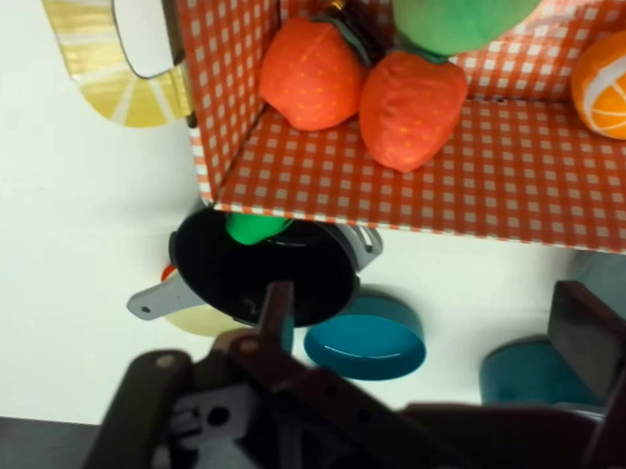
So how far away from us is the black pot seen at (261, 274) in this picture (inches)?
Looks like 13.4 in.
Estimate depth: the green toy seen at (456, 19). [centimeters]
The green toy seen at (456, 19) sits about 19.8 cm away.
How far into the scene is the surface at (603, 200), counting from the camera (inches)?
Estimated at 9.4 in.
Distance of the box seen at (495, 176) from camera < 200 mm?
no
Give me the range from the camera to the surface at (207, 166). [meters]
Around 0.227 m.
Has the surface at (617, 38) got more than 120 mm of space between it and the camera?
yes
